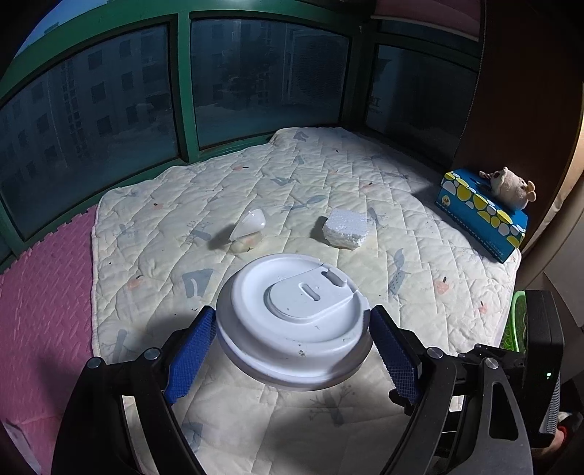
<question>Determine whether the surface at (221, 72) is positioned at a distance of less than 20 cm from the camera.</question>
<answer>No.</answer>
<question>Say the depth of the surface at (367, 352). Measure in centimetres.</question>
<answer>10.5</answer>
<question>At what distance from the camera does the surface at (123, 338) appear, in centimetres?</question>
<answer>19.3</answer>
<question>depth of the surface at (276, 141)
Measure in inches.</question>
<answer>23.6</answer>
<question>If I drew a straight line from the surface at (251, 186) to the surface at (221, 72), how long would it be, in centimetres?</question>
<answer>33.9</answer>
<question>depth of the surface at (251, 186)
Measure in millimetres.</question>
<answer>439</answer>
